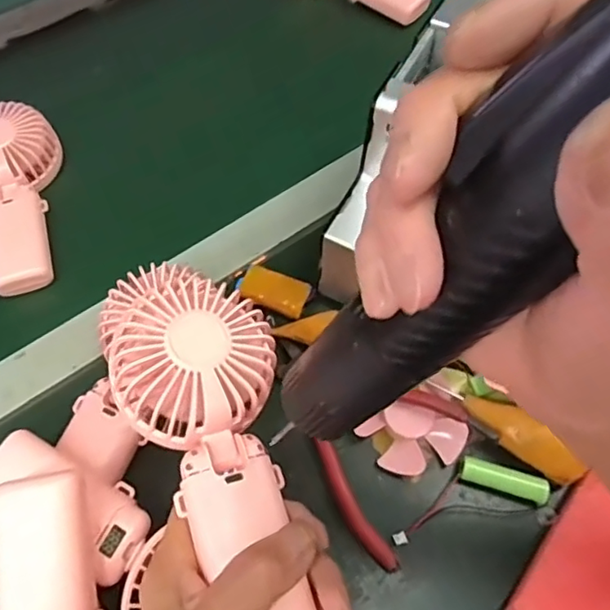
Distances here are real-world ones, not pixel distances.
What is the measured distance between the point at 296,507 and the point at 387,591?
0.393 ft

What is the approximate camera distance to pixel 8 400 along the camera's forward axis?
1.264 ft

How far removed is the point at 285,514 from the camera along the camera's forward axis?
11.01 inches

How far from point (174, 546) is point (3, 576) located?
8.7 centimetres

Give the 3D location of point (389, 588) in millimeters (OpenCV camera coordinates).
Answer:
(49, 169, 366)

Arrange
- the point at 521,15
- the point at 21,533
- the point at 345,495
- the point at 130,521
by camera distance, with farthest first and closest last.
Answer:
the point at 345,495, the point at 130,521, the point at 21,533, the point at 521,15

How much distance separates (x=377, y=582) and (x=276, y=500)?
0.416 ft

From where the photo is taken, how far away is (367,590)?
1.195 ft

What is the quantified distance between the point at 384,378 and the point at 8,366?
29.8cm

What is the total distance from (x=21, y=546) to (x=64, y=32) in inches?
20.66

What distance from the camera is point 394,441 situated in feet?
1.247

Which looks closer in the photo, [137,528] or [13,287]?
[137,528]

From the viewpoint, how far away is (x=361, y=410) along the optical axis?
8.91 inches

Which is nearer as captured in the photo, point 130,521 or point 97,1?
point 130,521

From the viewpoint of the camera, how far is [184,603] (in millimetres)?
244

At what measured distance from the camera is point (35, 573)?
0.272 metres

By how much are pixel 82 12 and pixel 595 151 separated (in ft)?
2.124

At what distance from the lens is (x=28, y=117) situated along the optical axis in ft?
1.512

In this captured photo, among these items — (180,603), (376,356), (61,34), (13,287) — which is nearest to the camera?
(376,356)

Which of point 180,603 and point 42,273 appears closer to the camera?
point 180,603

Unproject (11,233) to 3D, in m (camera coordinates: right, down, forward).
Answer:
(-0.231, -0.057, 0.425)

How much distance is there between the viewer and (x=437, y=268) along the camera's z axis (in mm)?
149

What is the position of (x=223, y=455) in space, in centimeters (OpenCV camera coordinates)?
(-4.1, 7.3, 28.5)
